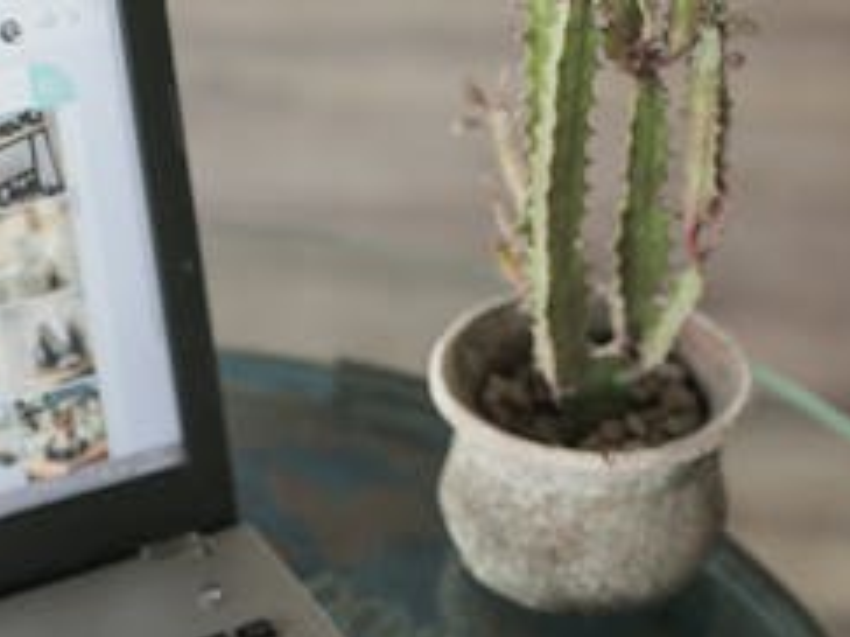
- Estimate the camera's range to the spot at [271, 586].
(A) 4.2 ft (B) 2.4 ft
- A
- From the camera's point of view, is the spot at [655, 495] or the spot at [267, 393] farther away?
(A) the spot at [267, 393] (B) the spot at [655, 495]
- A
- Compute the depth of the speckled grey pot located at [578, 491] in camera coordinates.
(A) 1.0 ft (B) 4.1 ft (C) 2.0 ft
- B
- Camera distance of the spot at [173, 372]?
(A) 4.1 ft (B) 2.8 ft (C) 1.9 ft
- A
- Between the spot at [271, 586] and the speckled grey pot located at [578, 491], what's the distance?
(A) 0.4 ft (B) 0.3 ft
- A
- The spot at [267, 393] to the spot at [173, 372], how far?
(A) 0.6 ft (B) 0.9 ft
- A
